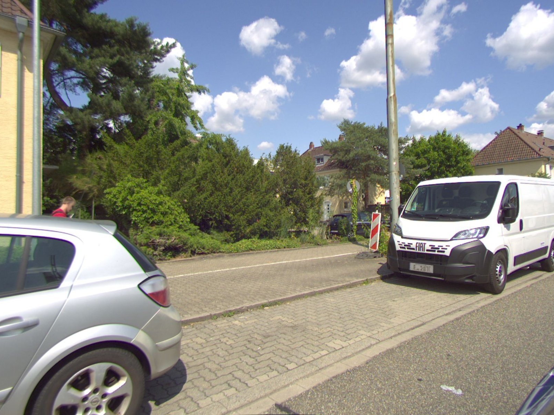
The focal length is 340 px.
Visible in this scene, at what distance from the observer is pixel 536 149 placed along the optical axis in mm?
33785

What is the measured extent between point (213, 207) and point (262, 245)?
99.7 inches

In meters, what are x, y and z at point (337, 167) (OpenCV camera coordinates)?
(6.59, -4.18, 37.37)

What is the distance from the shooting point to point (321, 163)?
41212mm

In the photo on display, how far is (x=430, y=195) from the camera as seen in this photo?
8.25m

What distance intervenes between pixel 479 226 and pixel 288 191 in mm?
9598

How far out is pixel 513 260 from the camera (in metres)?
6.33

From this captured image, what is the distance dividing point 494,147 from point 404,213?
3756cm

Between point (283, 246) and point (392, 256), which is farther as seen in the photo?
point (283, 246)

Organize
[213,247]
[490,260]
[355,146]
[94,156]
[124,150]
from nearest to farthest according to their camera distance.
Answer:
[490,260] < [213,247] < [124,150] < [94,156] < [355,146]

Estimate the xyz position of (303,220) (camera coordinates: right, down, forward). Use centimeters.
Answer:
(121, 57, 1569)

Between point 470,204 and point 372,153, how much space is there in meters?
25.5

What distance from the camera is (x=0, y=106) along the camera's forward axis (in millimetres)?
8897

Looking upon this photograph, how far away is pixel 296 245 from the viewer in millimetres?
12300

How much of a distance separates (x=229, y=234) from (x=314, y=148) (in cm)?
3495

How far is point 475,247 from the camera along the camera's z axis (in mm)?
5748

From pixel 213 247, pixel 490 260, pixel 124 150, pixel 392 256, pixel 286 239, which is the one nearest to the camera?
pixel 490 260

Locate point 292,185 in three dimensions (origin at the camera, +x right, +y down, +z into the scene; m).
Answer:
(0.69, -0.94, 15.16)

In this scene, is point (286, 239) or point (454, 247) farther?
point (286, 239)

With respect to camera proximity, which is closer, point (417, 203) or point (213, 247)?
point (417, 203)

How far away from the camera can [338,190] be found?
32192 mm

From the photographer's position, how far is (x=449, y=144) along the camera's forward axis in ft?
120

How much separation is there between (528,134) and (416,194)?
129 feet
